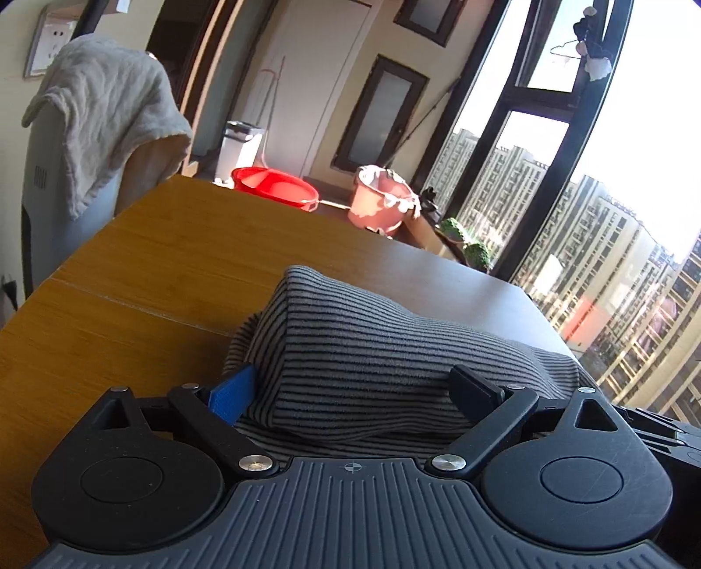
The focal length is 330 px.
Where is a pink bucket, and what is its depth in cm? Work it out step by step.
Position in the image: (373, 210)
Opposite edges: (354, 193), (419, 211)
Span in the image = √((419 - 354)² + (211 - 193)²) = 67 px
Actual span ≈ 43.0 cm
Depth = focal length × actual span / span in the image = 330 × 43.0 / 67 = 211.8 cm
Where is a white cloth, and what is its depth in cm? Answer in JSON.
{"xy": [113, 95], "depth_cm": 19.9}
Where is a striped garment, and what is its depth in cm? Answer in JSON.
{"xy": [354, 370], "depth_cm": 13.3}
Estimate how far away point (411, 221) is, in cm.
222.3
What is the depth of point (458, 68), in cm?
202.3
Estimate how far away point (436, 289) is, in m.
0.379
